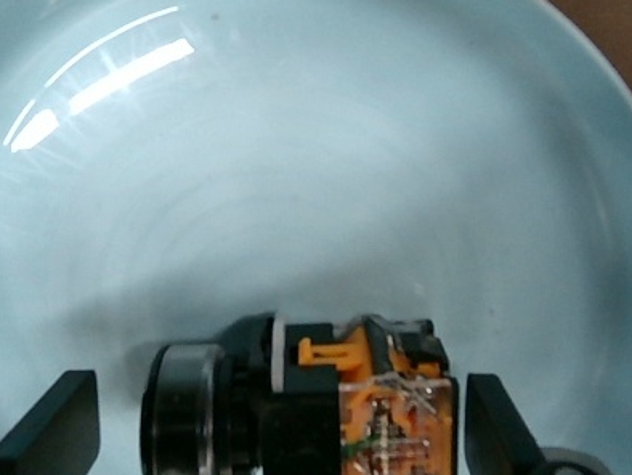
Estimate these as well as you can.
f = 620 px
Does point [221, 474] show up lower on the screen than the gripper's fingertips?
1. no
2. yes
2

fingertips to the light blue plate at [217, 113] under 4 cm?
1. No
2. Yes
1

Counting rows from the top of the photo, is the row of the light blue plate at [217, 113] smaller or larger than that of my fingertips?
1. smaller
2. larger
1

